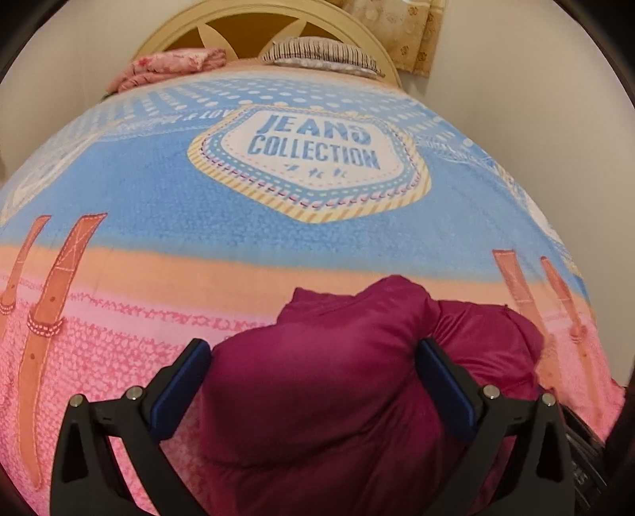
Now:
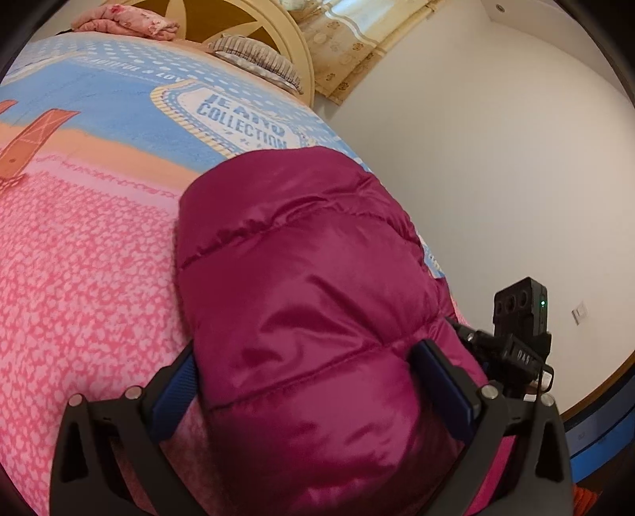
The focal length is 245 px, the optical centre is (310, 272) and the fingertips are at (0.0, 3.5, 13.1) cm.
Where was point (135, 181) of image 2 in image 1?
[163, 308]
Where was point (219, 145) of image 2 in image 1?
[277, 197]
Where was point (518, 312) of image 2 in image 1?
out of view
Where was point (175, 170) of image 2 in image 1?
[210, 272]
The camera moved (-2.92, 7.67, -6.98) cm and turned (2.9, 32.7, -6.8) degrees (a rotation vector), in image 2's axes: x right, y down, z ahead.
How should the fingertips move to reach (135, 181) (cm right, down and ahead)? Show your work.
In image 1: (163, 308)
Lens distortion: large, but it has little effect on this depth
Corrected for the turn = (163, 308) rotated by (-2.9, -32.7, 6.8) degrees = (-201, 313)
Disparity in x = -201 - 135 = -336 px
Pixels from centre = -201 - 310 = -511 px
Depth = (focal length * move right - pixels from centre * move ahead) / disparity = (245 * (-2.92) - (-511) * (-6.98)) / (-336) = (-715.4 - 3566.78) / (-336) = -4282.18 / (-336) = 12.7 cm
Right of the camera ≈ -12.0 cm
Down from the camera ≈ -6.3 cm
From the fingertips = (right, down, depth) - fingertips = (-12.0, -6.3, 12.7) - (0.0, 3.5, 13.1) = (-12.0, -9.8, -0.4) cm
Would closing now pinch that exact spot? no
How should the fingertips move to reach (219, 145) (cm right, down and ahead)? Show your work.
In image 1: (277, 197)
Lens distortion: too large to triangulate
Estimated depth ≈ 23.7 cm
Right of the camera ≈ -10.3 cm
Down from the camera ≈ -14.4 cm
From the fingertips = (right, down, depth) - fingertips = (-10.3, -14.4, 23.7) - (0.0, 3.5, 13.1) = (-10.3, -17.9, 10.6) cm
Would closing now pinch that exact spot? no
